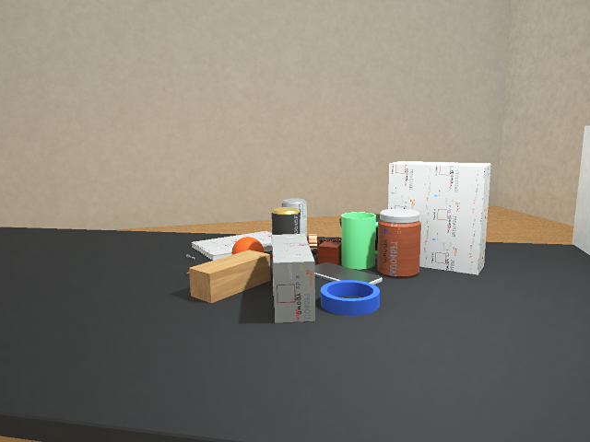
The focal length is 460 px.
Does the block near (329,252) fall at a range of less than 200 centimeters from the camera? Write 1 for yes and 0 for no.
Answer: 1
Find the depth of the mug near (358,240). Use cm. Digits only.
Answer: 92
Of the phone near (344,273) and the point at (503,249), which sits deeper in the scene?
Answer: point at (503,249)
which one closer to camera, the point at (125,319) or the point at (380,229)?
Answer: point at (125,319)
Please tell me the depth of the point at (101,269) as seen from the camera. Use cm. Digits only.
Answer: 96
